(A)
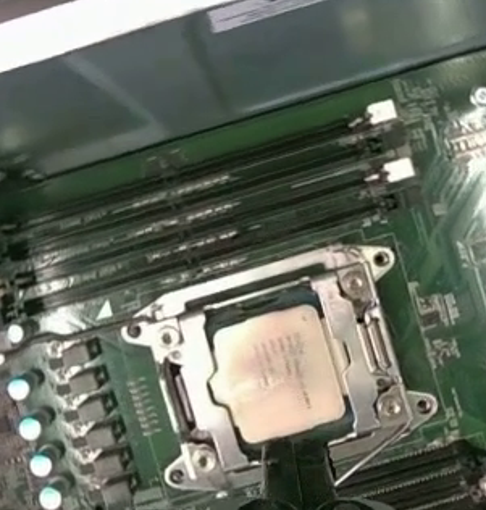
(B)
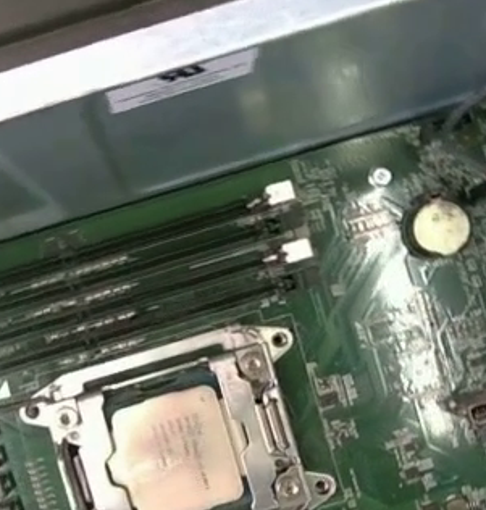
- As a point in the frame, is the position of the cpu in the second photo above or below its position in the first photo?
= below
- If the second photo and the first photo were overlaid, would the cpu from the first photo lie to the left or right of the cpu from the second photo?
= right
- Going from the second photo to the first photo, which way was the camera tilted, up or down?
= down
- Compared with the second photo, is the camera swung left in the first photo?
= yes
